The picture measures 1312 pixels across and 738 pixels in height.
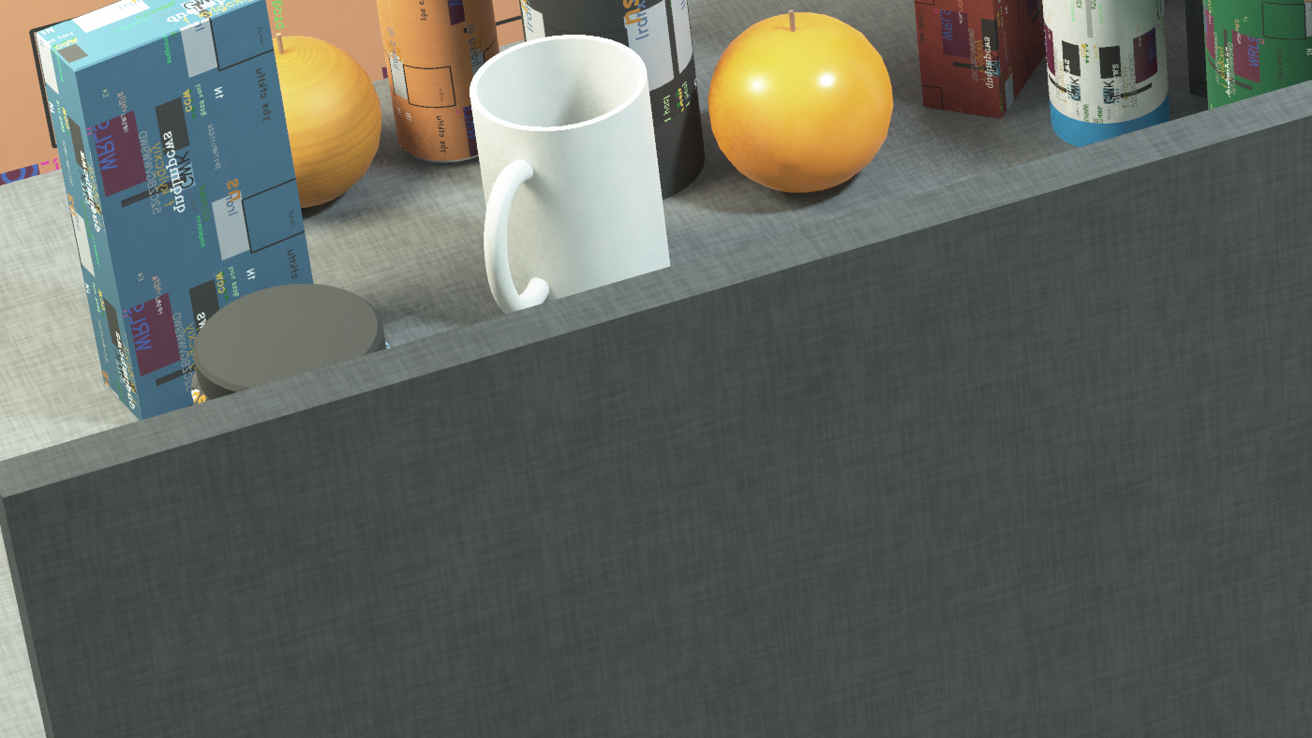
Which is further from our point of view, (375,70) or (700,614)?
(375,70)

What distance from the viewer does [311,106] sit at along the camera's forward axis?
7.930ft

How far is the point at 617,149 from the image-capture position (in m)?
2.31

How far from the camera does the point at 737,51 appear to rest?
2.40 m

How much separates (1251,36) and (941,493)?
1.777 ft

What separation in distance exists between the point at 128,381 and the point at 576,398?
0.62m

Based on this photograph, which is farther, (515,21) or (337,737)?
(515,21)

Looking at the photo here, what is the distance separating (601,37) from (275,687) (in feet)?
2.11

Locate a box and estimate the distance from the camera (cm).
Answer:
(171, 178), 228.0 cm

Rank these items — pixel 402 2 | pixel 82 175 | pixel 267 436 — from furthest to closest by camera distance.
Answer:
pixel 402 2, pixel 82 175, pixel 267 436

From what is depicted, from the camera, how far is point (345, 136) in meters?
2.42

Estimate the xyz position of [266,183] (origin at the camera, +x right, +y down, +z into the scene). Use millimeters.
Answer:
(-169, -81, 2308)

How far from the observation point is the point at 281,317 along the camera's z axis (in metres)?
2.20

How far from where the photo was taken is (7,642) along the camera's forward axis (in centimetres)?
221.6

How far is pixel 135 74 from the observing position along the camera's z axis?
224.5 cm

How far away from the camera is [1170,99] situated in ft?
8.09

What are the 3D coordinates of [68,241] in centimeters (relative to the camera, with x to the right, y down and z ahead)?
(-27.3, -5.9, 246.2)

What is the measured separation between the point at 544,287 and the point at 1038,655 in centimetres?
51.5
